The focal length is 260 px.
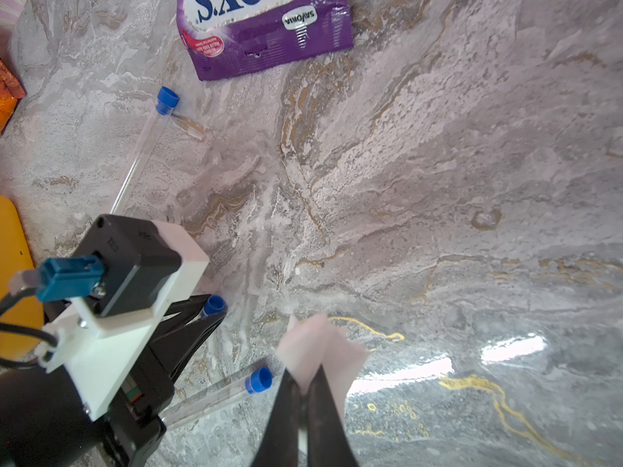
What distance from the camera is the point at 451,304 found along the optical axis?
16.4cm

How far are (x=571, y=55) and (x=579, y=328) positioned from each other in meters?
0.13

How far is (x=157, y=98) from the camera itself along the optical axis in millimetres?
248

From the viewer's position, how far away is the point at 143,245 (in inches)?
4.11

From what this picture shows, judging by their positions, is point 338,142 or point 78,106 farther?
point 78,106

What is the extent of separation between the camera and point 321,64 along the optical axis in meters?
0.18

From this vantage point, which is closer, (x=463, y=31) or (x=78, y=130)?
(x=463, y=31)

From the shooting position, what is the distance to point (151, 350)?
154 mm

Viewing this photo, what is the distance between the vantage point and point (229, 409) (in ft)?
0.79

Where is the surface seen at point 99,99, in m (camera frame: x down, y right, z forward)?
(-0.142, -0.242, 0.284)

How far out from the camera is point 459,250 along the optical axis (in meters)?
0.16

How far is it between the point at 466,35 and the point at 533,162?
0.250 feet

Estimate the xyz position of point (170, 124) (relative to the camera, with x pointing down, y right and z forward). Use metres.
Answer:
(-0.098, -0.136, 0.245)

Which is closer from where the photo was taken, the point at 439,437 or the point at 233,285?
the point at 439,437

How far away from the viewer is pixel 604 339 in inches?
5.48

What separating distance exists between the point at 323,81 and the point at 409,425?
226 millimetres

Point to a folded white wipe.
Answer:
(320, 343)
